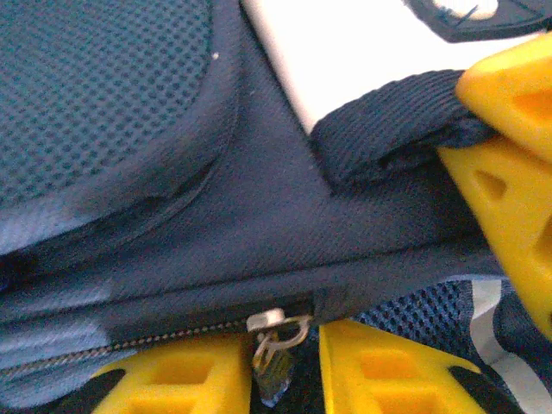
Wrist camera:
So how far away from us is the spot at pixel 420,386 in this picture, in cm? About 5.7 centimetres.
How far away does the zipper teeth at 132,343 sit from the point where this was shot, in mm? It's 65 millimetres away.
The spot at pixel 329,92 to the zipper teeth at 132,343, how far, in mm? Looks like 64 millimetres.
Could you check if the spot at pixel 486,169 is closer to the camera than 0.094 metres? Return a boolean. true
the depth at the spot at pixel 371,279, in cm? 6.6 centimetres.
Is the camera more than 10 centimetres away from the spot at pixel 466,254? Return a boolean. false
